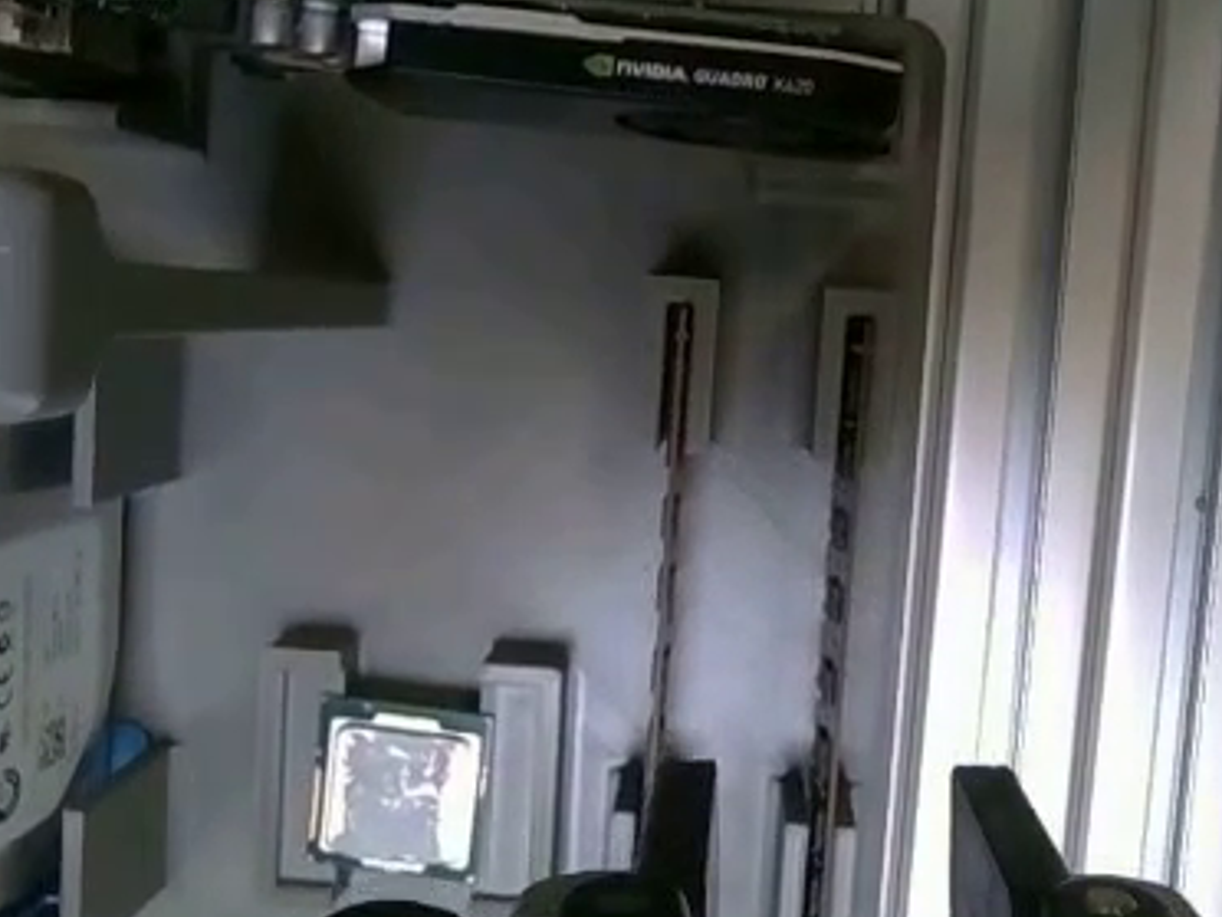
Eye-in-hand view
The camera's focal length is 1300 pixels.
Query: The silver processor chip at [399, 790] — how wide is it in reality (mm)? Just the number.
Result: 34
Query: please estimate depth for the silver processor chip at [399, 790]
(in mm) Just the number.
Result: 276
